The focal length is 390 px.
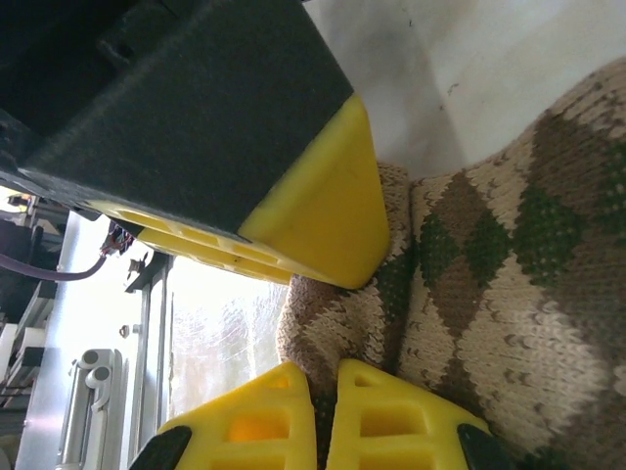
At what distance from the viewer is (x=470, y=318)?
0.255 ft

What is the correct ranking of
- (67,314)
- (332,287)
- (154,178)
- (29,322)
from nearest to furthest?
(154,178) < (332,287) < (67,314) < (29,322)

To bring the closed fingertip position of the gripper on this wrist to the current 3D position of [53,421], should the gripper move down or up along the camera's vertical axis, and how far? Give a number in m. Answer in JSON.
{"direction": "down", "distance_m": 0.174}

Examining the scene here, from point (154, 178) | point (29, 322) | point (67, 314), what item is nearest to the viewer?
point (154, 178)

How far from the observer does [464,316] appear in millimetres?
79

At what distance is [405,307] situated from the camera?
89mm

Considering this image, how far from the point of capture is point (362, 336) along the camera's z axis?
0.283 feet

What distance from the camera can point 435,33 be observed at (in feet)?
0.39

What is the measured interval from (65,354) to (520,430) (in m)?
0.55

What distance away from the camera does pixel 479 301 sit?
77mm

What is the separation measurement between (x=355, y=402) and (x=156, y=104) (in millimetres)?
63

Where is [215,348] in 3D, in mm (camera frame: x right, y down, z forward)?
(-46, 51, 181)

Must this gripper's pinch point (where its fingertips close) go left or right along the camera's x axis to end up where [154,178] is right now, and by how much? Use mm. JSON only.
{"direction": "left", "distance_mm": 26}

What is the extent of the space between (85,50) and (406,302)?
0.268 ft

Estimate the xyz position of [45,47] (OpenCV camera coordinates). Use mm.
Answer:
(-46, -33, 66)

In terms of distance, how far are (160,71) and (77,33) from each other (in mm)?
18

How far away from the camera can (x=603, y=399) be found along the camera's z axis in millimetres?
60

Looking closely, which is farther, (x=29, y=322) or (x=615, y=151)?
(x=29, y=322)

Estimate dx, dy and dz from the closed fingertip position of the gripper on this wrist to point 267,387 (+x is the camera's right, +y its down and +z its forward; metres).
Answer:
(-0.010, -0.005, -0.016)

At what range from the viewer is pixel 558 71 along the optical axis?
87 mm

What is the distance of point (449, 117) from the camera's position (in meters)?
0.11

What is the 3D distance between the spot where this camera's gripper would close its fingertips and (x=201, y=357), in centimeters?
11.4

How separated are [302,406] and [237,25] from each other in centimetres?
6.9

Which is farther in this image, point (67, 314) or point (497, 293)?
point (67, 314)

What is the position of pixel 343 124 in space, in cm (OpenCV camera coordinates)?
(0.6, -2.1, 7.0)

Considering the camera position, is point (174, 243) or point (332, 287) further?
point (174, 243)

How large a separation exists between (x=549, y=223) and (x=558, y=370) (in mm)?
25
